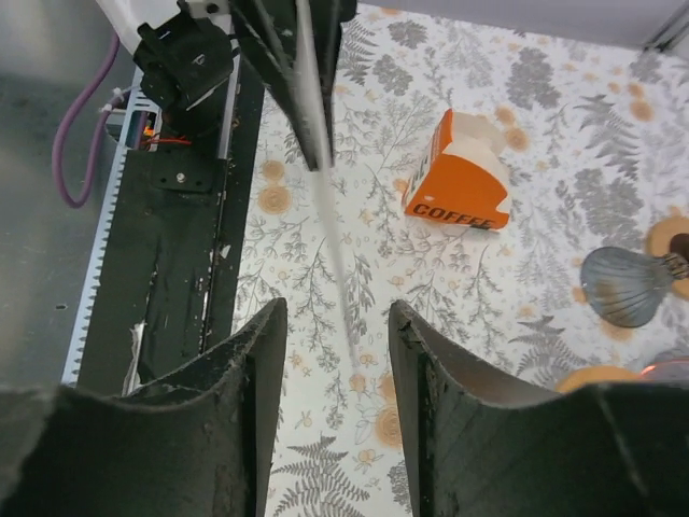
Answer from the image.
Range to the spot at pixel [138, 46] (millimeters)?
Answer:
388 mm.
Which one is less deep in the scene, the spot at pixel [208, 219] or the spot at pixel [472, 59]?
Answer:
The spot at pixel [208, 219].
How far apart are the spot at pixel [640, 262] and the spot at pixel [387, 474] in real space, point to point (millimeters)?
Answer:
409 mm.
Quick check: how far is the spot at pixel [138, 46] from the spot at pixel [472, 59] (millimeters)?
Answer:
475 mm.
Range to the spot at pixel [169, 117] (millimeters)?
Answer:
480 mm.
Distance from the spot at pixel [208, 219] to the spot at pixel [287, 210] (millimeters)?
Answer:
93 mm.
